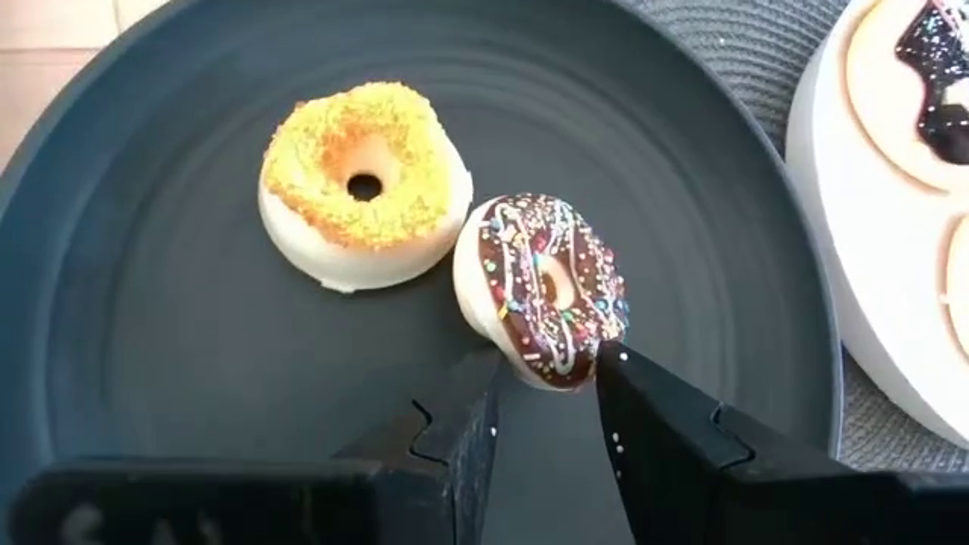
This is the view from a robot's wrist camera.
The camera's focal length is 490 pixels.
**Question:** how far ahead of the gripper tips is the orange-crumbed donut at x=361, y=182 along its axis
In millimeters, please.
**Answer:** Something like 20 millimeters.

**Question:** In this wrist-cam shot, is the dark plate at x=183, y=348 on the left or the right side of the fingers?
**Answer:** I'm going with left.

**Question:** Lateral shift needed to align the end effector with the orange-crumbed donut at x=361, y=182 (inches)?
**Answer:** About 1.6 inches left, I think.

